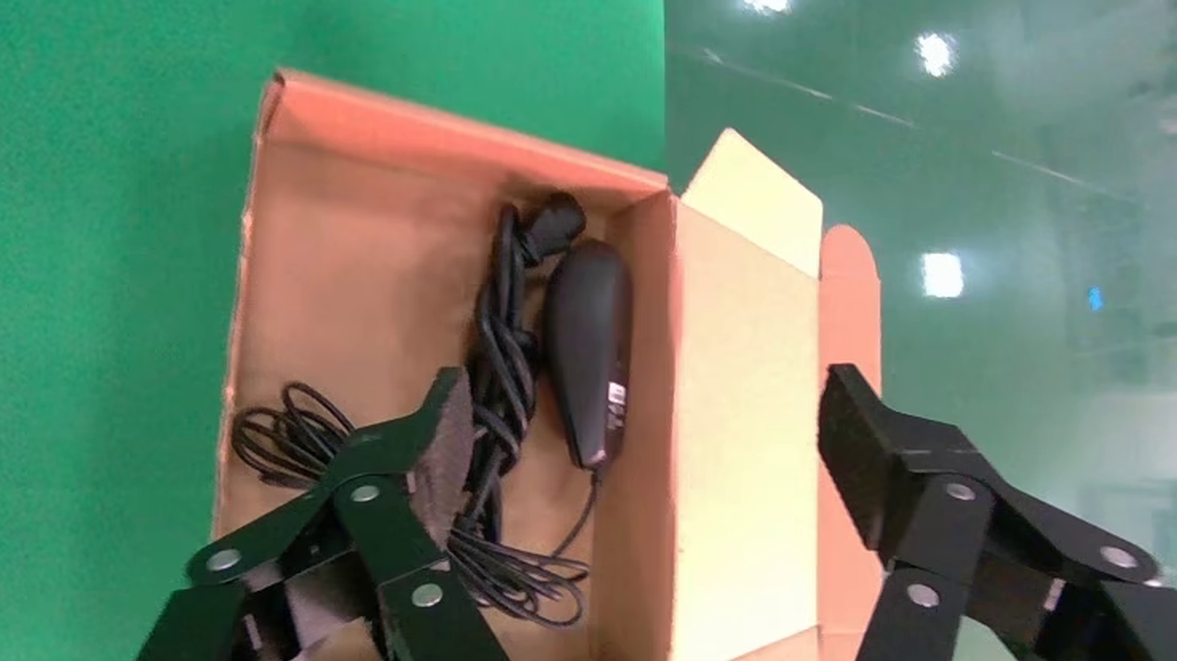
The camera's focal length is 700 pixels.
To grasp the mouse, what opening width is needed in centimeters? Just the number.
3.8

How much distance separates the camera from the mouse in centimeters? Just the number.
31.1

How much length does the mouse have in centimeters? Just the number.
10.3

